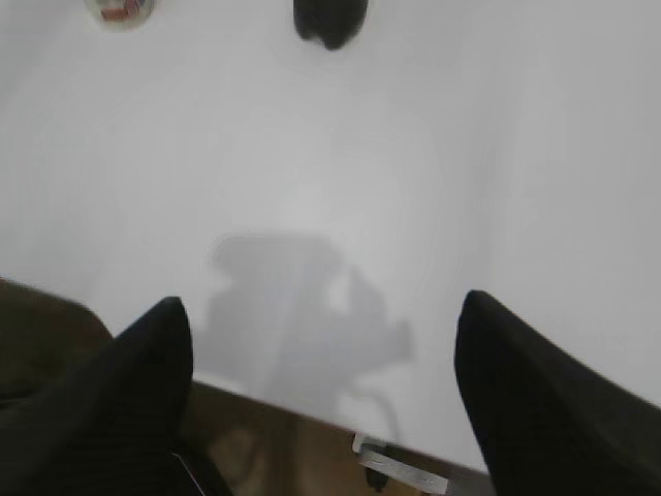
wrist-cam vertical offset from the gripper's centerline to the cola at (331, 21) - 2.2in up
distance from camera to the cola at (331, 21) - 16.5in
end effector lateral offset to the cola at (331, 21) - 0.4in to the right
